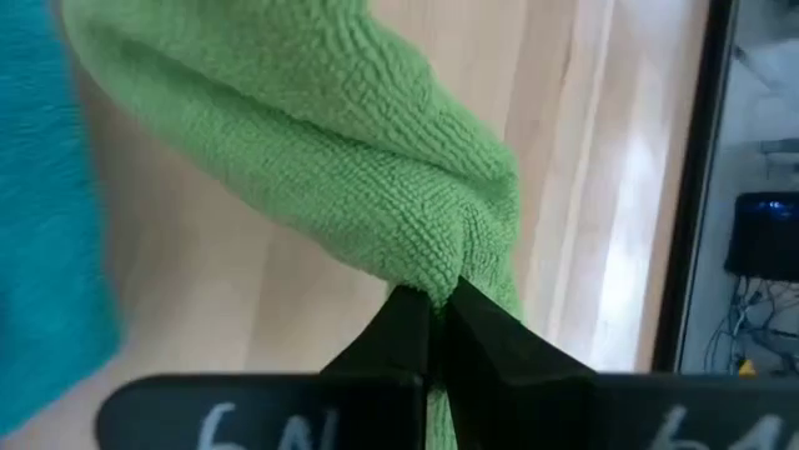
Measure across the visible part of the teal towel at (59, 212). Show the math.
Real size: about 11.6 cm
Edges: (59, 44), (59, 394)
Size in the image = 394 - 44 = 350 px
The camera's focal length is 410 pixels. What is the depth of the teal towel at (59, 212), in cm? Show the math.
Depth = focal length * real size / size in the image = 410 * 11.6 / 350 = 13.6 cm
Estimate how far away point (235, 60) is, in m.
0.10
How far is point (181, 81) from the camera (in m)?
0.11
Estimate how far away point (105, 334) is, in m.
0.15
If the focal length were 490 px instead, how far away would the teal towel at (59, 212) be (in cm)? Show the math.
Depth = focal length * real size / size in the image = 490 * 11.6 / 350 = 16.2 cm
